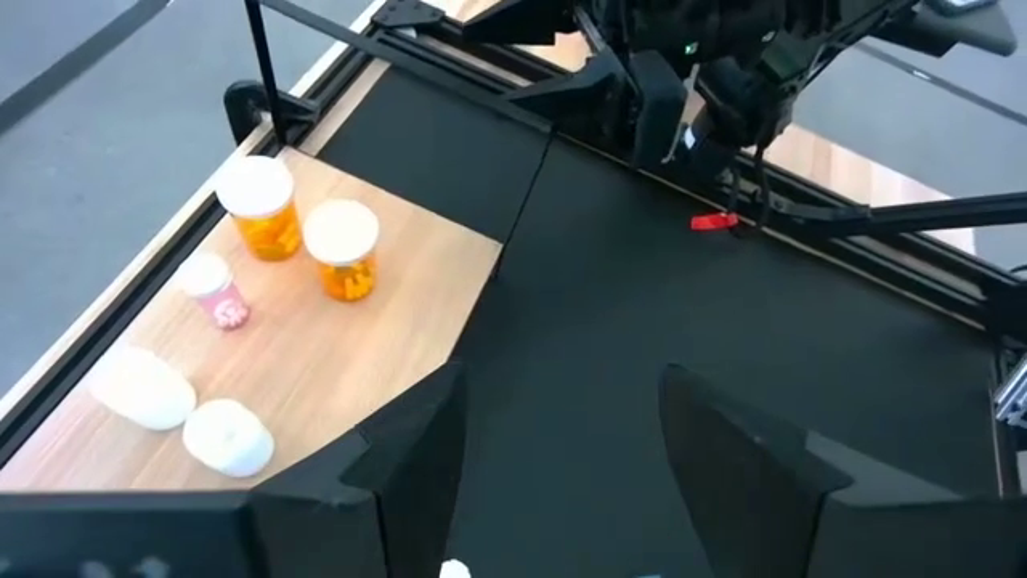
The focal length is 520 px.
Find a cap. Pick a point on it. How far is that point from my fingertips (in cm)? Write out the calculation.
Where the fingertips would meet: pixel (566, 385), depth ≈ 11.0 cm
Cap: pixel (340, 225), depth ≈ 32.5 cm
Ahead = object depth - fingertip depth = 32.5 - 11.0 = 21.5 cm
Right of the fingertips ≈ -12.1 cm
Down from the fingertips ≈ -6.2 cm
Distance = √(ahead² + right² + down²) = √(21.5² + (-12.1)² + (-6.2)²) = 25.4 cm
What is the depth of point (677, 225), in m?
0.524
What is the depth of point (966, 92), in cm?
227.8
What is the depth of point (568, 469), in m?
0.392
